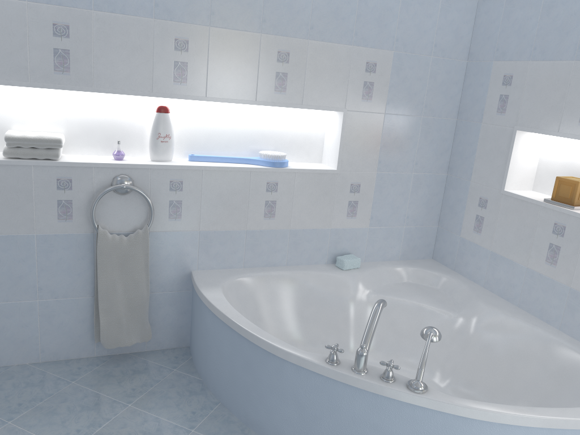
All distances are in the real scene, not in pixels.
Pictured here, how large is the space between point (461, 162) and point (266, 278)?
1.34 m

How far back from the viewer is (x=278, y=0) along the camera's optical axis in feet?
7.96

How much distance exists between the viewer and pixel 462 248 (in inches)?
117

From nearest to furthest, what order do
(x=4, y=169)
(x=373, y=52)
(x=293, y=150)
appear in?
(x=4, y=169) → (x=373, y=52) → (x=293, y=150)

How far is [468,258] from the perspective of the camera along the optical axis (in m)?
2.93

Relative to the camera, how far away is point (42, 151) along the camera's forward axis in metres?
2.25

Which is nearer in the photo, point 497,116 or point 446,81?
point 497,116

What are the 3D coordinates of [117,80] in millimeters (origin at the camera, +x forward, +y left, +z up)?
(2263, 777, 619)

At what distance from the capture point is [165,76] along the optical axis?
2.33 m

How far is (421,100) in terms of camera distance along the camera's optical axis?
9.42ft

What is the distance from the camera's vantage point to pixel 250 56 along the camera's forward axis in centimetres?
245

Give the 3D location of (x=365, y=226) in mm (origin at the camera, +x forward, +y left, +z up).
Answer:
(2970, -447, -52)

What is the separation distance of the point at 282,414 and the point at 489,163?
5.68 feet

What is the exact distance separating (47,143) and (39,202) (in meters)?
0.27

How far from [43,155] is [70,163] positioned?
0.11 m

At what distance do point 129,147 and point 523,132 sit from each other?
2.02 metres

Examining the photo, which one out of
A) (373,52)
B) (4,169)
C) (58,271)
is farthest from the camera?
(373,52)

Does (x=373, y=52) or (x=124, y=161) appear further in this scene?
(x=373, y=52)

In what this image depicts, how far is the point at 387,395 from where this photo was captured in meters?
1.78

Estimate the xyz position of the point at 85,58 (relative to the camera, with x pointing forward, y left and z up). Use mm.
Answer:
(2192, 894, 693)

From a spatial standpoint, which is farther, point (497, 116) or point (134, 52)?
point (497, 116)

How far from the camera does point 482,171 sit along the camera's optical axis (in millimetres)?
2810

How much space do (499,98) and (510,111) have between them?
106 mm
